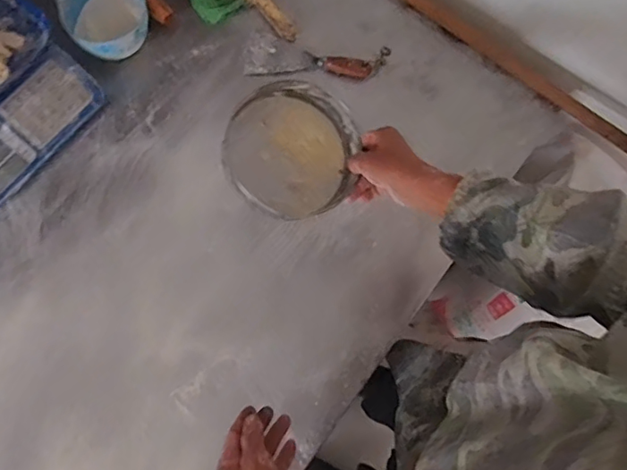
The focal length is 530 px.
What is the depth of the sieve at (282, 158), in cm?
64.9
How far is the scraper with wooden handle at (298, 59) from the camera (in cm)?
85.9
